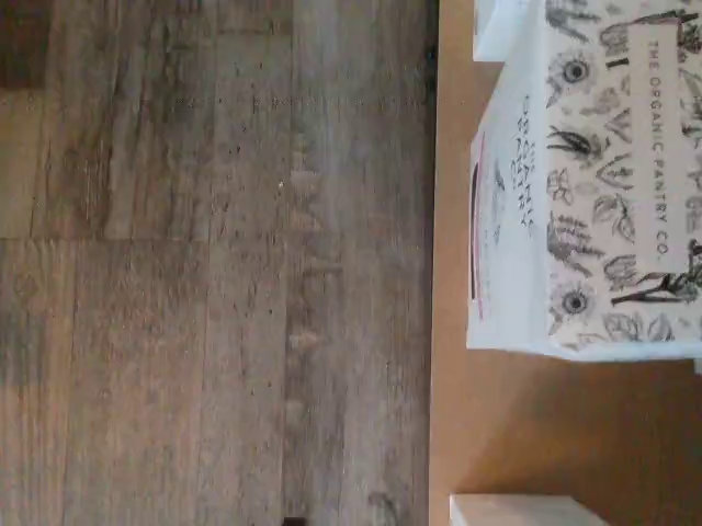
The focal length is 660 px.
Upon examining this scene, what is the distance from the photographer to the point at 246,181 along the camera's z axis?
0.459 meters

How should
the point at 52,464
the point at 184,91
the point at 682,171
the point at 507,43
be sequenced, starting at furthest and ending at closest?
the point at 184,91 > the point at 52,464 > the point at 507,43 > the point at 682,171

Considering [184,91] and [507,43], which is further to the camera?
[184,91]

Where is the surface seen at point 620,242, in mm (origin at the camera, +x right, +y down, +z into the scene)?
(76, -9, 194)

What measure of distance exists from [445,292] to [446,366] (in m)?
0.043

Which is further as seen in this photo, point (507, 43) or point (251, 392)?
point (251, 392)

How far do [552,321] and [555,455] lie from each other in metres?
0.197

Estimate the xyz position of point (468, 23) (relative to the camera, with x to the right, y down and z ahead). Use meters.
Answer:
(0.065, -0.151, 0.399)

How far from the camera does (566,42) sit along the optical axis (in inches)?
8.10

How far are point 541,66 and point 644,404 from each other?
23.2cm

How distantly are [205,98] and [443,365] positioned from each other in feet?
0.826

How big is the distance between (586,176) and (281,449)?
305 millimetres

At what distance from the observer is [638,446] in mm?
365

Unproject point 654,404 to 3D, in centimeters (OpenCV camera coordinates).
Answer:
(16.2, 7.2, 36.7)

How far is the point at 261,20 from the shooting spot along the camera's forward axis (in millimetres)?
473

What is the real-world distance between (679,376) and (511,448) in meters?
0.101

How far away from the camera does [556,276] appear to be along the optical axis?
19.7 centimetres

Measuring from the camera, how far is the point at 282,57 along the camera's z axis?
18.49 inches

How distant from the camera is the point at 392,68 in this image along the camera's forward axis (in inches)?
18.44

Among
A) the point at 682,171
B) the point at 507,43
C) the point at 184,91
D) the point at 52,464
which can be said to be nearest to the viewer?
the point at 682,171

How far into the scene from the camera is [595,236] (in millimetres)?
196

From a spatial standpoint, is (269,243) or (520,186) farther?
(269,243)

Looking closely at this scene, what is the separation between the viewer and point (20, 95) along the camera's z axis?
467 millimetres
